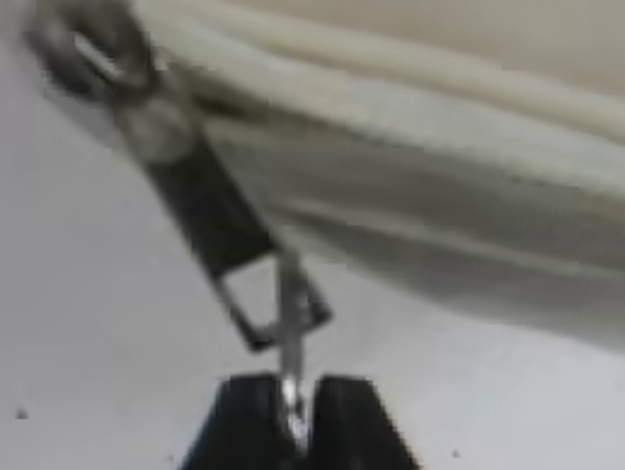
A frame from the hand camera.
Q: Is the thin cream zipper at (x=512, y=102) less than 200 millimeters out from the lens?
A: yep
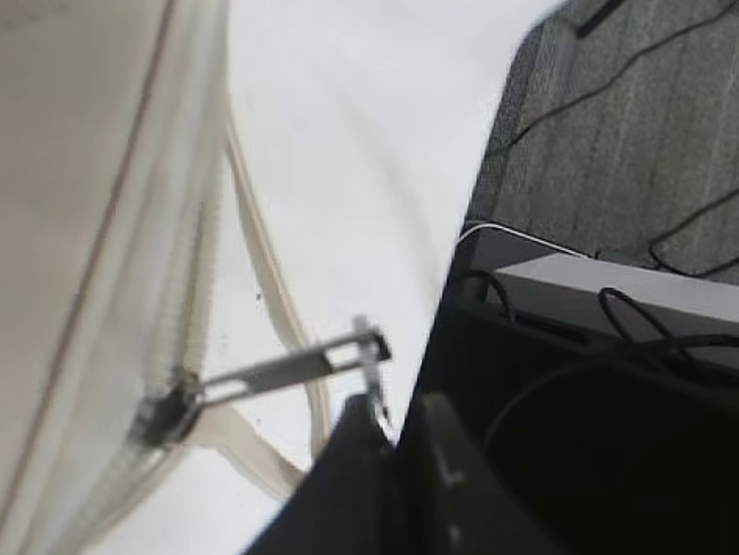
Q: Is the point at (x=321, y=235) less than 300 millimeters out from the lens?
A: yep
